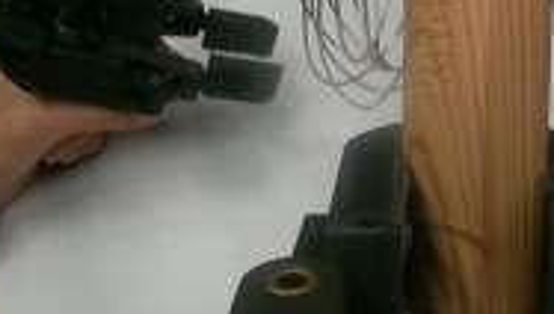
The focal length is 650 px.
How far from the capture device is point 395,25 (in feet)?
1.47

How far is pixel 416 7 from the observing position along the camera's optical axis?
9.4 centimetres

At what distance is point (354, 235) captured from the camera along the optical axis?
0.246 ft

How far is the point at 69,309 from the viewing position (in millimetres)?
350

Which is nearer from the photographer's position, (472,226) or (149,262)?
(472,226)

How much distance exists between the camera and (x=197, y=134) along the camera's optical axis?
411 millimetres

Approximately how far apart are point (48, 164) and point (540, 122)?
14.51 inches

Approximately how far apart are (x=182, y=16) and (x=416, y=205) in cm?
30.5

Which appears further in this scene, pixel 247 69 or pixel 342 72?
pixel 342 72

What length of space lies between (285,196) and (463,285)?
28.1cm

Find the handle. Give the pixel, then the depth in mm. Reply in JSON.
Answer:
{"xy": [478, 66], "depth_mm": 88}

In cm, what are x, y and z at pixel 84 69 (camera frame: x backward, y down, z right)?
(-32.4, -4.1, -8.7)

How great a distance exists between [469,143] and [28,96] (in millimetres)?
301

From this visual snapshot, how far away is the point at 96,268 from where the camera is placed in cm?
36.2

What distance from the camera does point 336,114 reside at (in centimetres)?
40.3

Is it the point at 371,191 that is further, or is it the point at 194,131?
the point at 194,131

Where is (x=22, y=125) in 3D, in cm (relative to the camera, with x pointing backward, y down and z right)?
(-34.9, -1.6, -12.3)

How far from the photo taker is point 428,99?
0.300 ft
